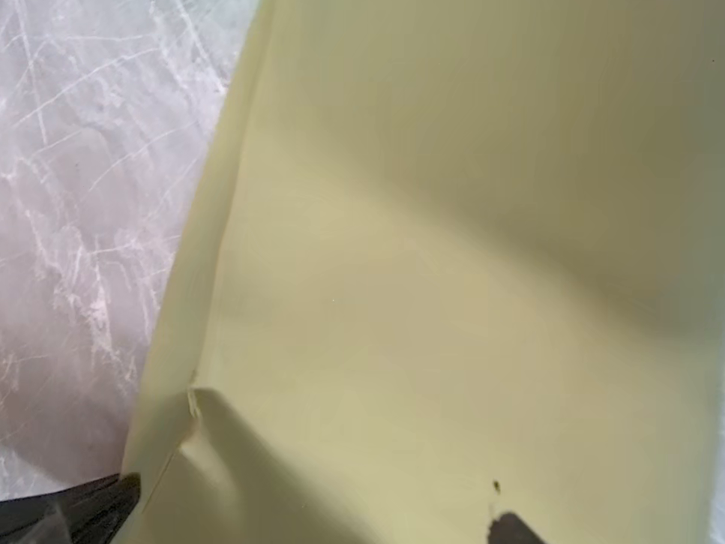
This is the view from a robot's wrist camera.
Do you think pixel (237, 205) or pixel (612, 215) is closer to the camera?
pixel (612, 215)
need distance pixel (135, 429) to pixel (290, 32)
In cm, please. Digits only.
18.3
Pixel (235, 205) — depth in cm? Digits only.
22.0
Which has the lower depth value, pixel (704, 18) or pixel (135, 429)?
pixel (704, 18)
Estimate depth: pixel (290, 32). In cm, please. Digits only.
20.9
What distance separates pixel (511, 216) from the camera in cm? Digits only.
19.4
